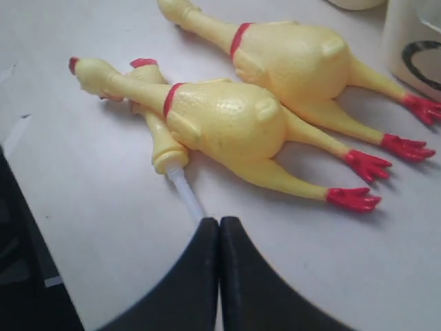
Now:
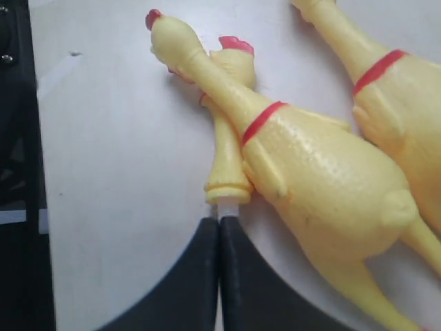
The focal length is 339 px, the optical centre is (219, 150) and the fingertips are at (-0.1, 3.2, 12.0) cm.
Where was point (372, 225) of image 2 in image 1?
[253, 124]
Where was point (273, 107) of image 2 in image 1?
[175, 87]
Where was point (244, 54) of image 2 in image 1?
[150, 66]
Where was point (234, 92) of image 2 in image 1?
[146, 88]
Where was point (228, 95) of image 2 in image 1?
[143, 91]
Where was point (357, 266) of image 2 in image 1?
[268, 164]
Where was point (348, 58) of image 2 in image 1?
[219, 41]
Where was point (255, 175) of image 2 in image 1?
[180, 134]
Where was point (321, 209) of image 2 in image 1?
[222, 130]
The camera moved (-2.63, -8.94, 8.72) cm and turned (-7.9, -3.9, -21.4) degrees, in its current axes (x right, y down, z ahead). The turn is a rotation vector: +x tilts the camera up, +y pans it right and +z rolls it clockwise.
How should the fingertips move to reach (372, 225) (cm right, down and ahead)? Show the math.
In image 1: (253, 124)
Lens distortion: small
Without the rotation = (253, 124) rotated by (7.9, 3.9, 21.4) degrees = (293, 96)
Shift in y = 96 - 225 = -129 px
Pixels from centre = 96 - 150 = -54 px
Depth = (focal length · move down - pixels from centre · move ahead) / shift = (339 · (-8.94) - (-54) · 8.72) / (-129) = (-3030.66 - (-470.88)) / (-129) = -2559.78 / (-129) = 19.8 cm
Right of the camera ≈ 8.8 cm
Down from the camera ≈ 4.3 cm
From the fingertips = (right, down, depth) - fingertips = (8.8, 4.3, 19.8) - (-0.1, 3.2, 12.0) = (8.9, 1.1, 7.8) cm
Between the fingers? no
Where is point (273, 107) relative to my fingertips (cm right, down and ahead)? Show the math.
In image 1: (175, 87)
Lens distortion: small
Without the rotation = (175, 87) rotated by (7.9, 3.9, 21.4) degrees = (232, 30)
Shift in y = 30 - 107 = -77 px
Pixels from centre = 30 - 150 = -120 px
Depth = (focal length · move down - pixels from centre · move ahead) / shift = (339 · (-8.94) - (-120) · 8.72) / (-77) = (-3030.66 - (-1046.4)) / (-77) = -1984.26 / (-77) = 25.8 cm
Right of the camera = (x - centre x) · depth / focal length = (273 - 219) · 25.8 / 339 = 4.1 cm
Down from the camera = (y - centre y) · depth / focal length = (107 - 150) · 25.8 / 339 = -3.3 cm
From the fingertips = (right, down, depth) - fingertips = (4.1, -3.3, 25.8) - (-0.1, 3.2, 12.0) = (4.2, -6.5, 13.8) cm
Between the fingers? no
